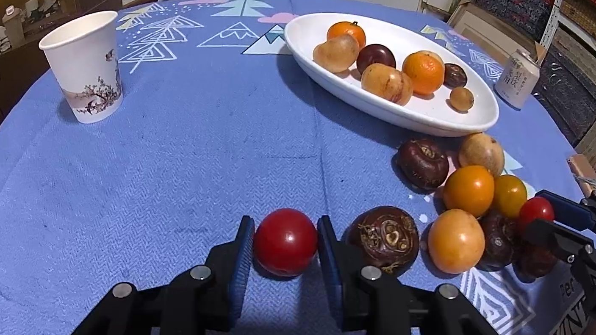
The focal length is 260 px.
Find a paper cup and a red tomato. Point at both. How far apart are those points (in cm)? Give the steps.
Paper cup: pixel (80, 50), depth: about 13.5 cm
Red tomato: pixel (284, 241), depth: about 10.7 cm
Gap across the image: about 18.9 cm
Depth gap = 13.5 - 10.7 = 2.8 cm
Straight-line distance = sqrt(gap across the image^2 + depth gap^2) = sqrt(18.9^2 + 2.8^2) = 19.1 cm
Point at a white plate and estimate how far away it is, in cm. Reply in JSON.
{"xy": [428, 120], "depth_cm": 16.6}
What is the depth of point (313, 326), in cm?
10.7
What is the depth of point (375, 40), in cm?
32.8
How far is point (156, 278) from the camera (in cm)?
11.3
